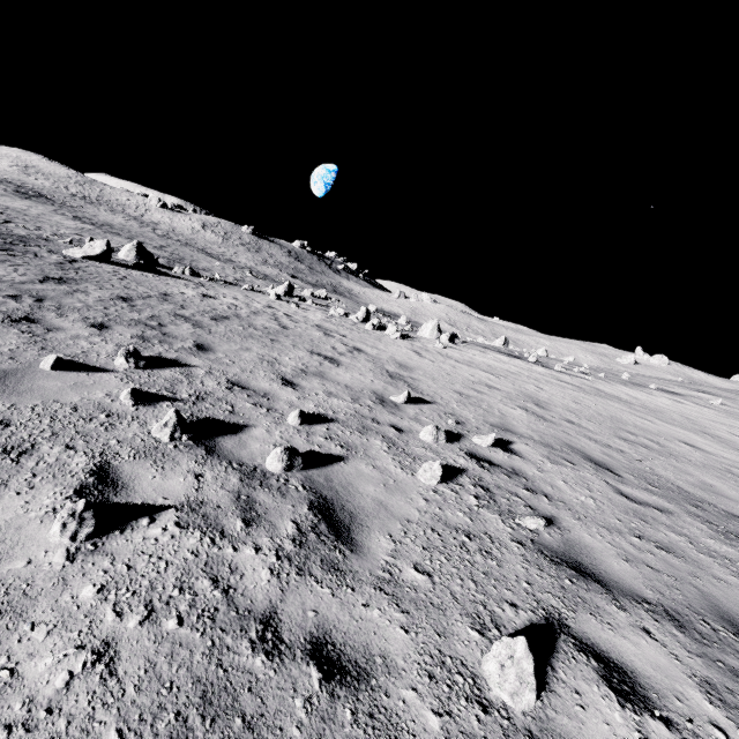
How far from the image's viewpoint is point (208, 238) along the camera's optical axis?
78.3m

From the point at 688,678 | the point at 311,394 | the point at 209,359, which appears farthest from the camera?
the point at 209,359

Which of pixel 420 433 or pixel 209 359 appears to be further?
pixel 209 359

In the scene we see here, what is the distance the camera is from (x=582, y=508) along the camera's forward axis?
501 cm

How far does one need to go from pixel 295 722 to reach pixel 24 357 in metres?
5.80

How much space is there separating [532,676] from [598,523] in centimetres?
306

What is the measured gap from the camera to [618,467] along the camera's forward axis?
7141mm

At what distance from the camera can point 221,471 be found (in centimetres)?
369

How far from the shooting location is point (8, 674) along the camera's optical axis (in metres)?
1.70

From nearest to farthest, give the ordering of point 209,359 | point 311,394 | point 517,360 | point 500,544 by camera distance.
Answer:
point 500,544 < point 311,394 < point 209,359 < point 517,360

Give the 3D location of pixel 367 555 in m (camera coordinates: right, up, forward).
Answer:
(-0.01, -1.55, 3.07)

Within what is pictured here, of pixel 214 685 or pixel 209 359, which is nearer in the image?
pixel 214 685

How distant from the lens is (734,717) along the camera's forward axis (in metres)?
2.49

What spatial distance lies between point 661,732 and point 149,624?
3.13 metres

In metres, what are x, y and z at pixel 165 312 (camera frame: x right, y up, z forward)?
(-5.87, 1.65, 10.65)

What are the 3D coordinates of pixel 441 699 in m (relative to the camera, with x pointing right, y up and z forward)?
(0.41, -1.88, 2.11)

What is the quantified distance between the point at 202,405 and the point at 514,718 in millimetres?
4551

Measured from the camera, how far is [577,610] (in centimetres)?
310

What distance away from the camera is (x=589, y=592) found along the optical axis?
3354 mm

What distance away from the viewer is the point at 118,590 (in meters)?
2.23

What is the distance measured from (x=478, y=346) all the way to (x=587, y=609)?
19875 millimetres

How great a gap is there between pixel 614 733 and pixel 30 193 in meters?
74.7
